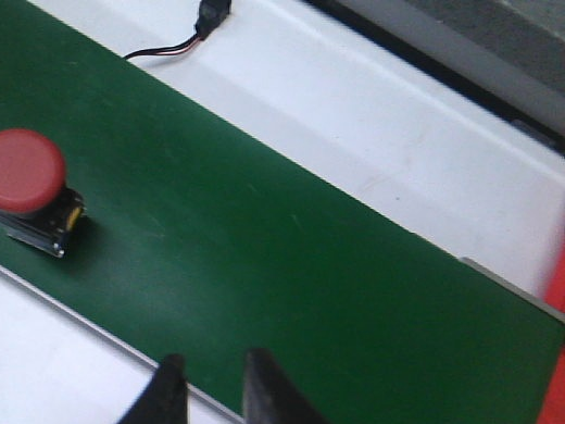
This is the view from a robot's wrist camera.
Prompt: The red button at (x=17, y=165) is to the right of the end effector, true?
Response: nope

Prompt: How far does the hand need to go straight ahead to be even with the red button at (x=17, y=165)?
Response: 121 mm

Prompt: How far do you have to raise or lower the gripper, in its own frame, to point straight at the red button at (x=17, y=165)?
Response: up 25 mm

